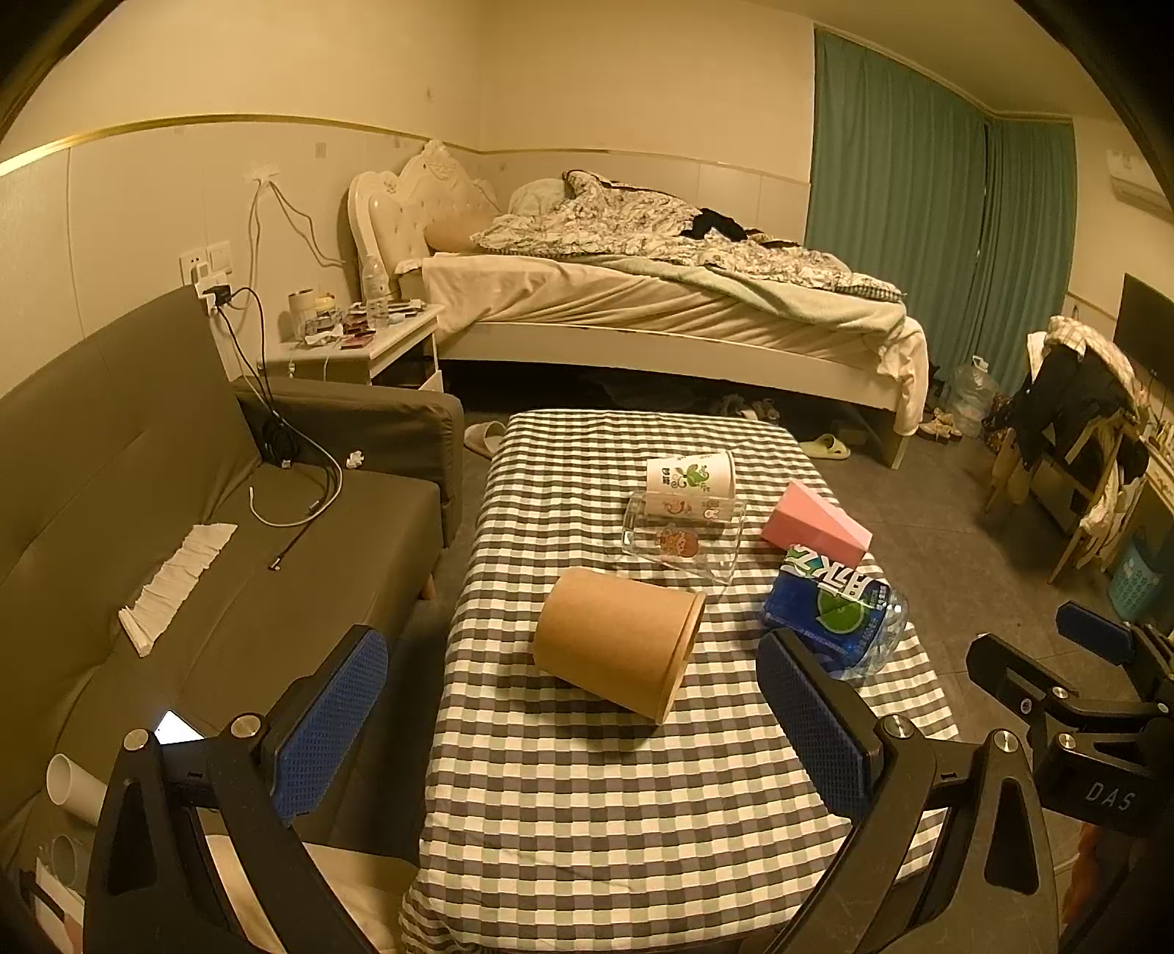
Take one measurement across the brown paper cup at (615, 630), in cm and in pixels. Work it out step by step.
Real span ≈ 7.2 cm
Edges: (595, 693), (633, 580)
Span in pixels = sqrt((633 - 595)^2 + (693 - 580)^2) = 119 px
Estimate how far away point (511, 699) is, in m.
0.282
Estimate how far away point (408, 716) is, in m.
0.688
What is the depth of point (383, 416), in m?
0.810
